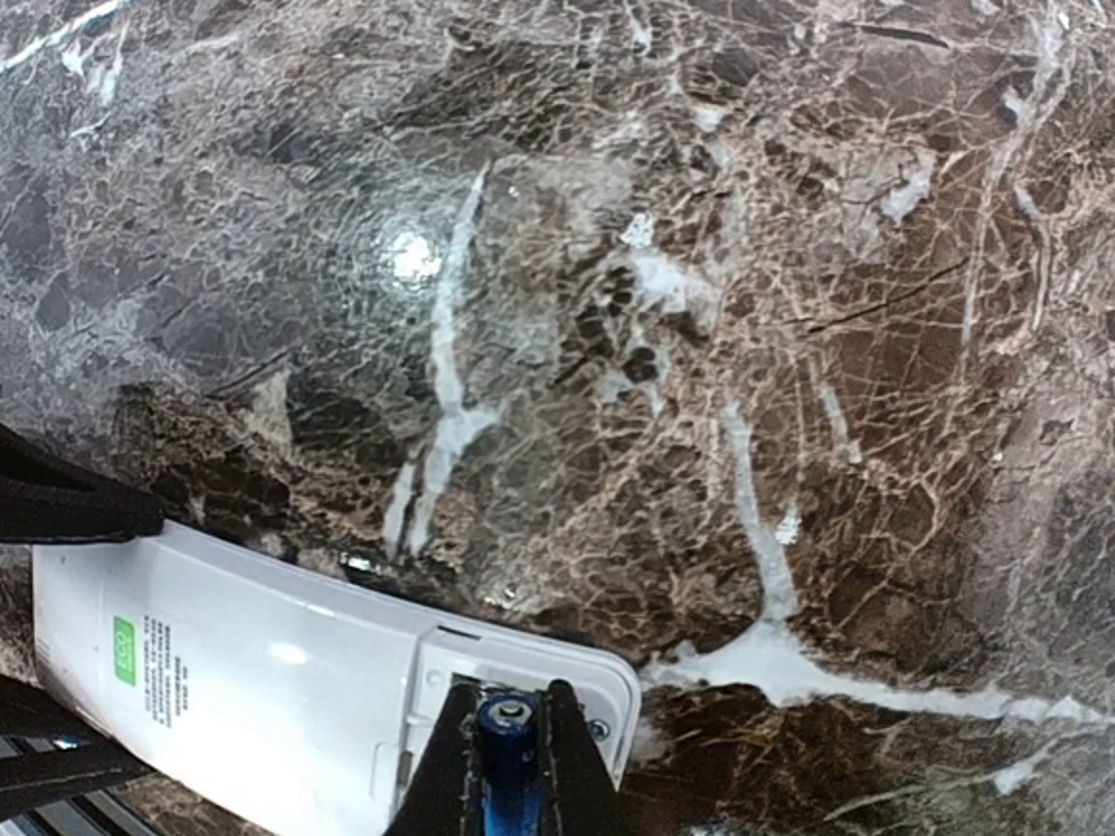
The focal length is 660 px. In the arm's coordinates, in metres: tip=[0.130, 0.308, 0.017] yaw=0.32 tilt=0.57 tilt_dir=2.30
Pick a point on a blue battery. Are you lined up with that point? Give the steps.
Blue battery: pixel (507, 715)
Going straight down, the gripper lands at: (510, 710)
Gap right in the image ~ 0.003 m
Gap up in the image ~ 0.004 m
Image right, in the arm's axes = (cos(yaw), sin(yaw)) = (cos(0.32), sin(0.32)) = (0.949, 0.315)
Image up, in the arm's axes = (-sin(yaw), cos(yaw)) = (-0.315, 0.949)
Move = gap right * image right + gap up * image up = 0.003 * (0.949, 0.315) + 0.004 * (-0.315, 0.949) = (0.002, 0.005) m
Goal = tip + move = (0.130, 0.308) + (0.002, 0.005) = (0.132, 0.313) m
Distance to move = sqrt(0.002**2 + 0.005**2) = 0.005 m
Lined up (within 0.02 m)? 0.005 < 0.02, so yes
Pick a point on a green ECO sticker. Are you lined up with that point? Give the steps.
Green ECO sticker: pixel (126, 634)
Going straight down, the gripper lands at: (510, 710)
Gap right in the image ~ -0.081 m
Gap up in the image ~ 0.000 m
Image right, in the arm's axes = (cos(yaw), sin(yaw)) = (cos(0.32), sin(0.32)) = (0.949, 0.315)
Image up, in the arm's axes = (-sin(yaw), cos(yaw)) = (-0.315, 0.949)
Move = gap right * image right + gap up * image up = -0.081 * (0.949, 0.315) + 0.000 * (-0.315, 0.949) = (-0.077, -0.026) m
Goal = tip + move = (0.130, 0.308) + (-0.077, -0.026) = (0.053, 0.282) m
Distance to move = sqrt((-0.077)**2 + (-0.026)**2) = 0.081 m
Lined up (within 0.02 m)? 0.081 >= 0.02, so no
